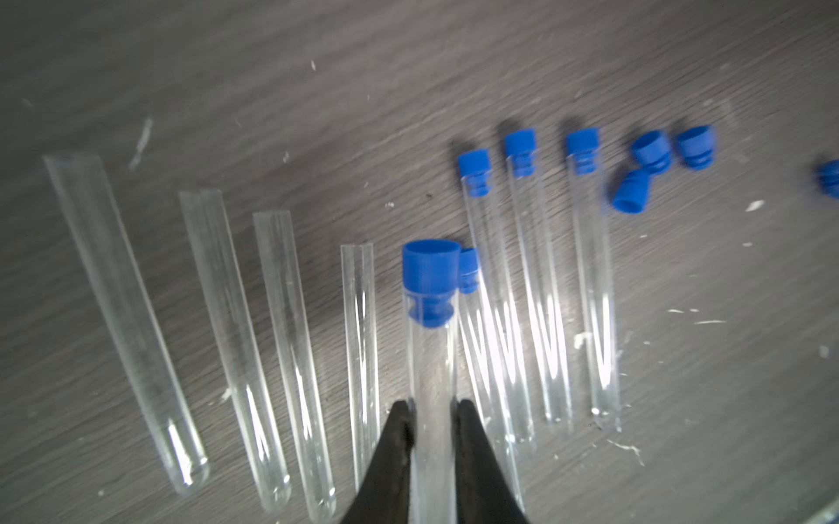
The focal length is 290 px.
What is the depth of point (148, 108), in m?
0.13
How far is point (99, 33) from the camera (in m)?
0.12
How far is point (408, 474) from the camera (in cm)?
8.0
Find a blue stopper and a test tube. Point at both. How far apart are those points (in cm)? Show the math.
Blue stopper: pixel (651, 148), depth ≈ 15.3 cm
Test tube: pixel (77, 171), depth ≈ 12.6 cm
Offset across the image ≈ 27.0 cm
Depth offset = 15.3 - 12.6 = 2.7 cm
Total distance = √(offset across the image² + depth offset²) = √(27.0² + 2.7²) = 27.1 cm
